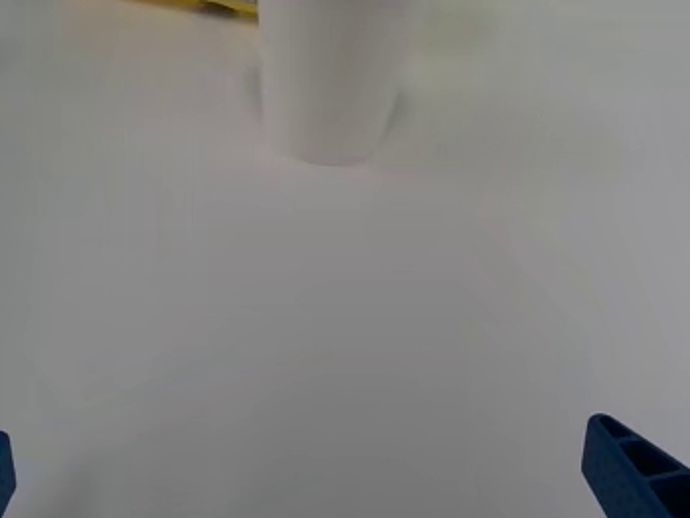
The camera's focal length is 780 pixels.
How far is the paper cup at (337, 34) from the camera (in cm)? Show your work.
Actual size ≈ 6.0 cm
Edges: (257, 8), (409, 58)
Size in pixels = √((409 − 257)² + (58 − 8)²) = 160 px
Distance = focal length × actual size / size in pixels = 780 × 6.0 / 160 = 29.2 cm
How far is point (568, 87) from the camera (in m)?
0.381
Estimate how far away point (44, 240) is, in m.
0.269
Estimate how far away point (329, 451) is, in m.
0.219
